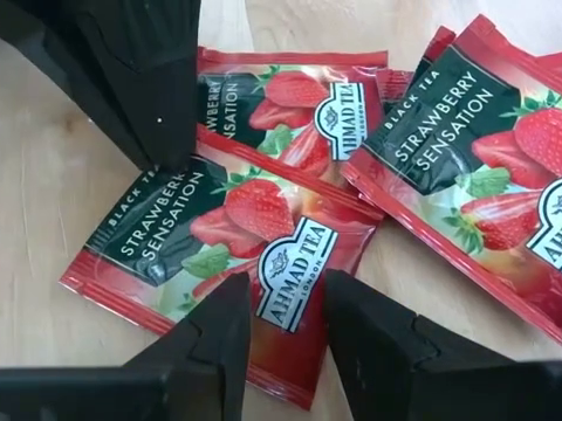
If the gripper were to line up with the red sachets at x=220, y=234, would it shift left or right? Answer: left
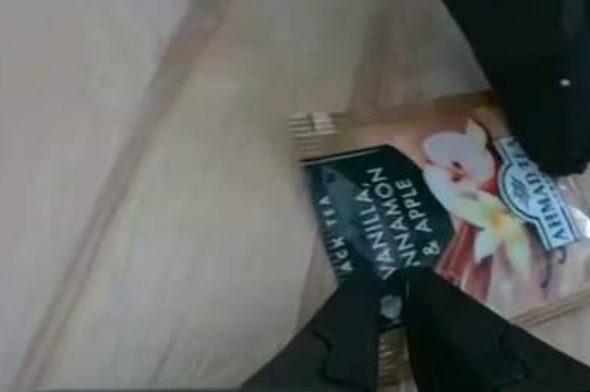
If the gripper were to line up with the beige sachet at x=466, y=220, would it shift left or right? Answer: right
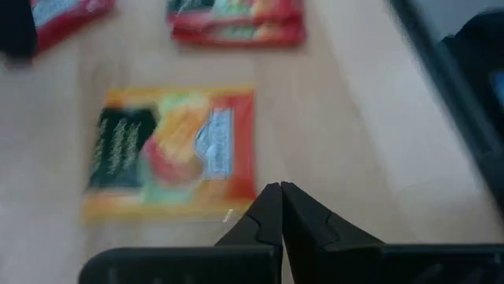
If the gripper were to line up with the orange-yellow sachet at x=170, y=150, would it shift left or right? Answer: left
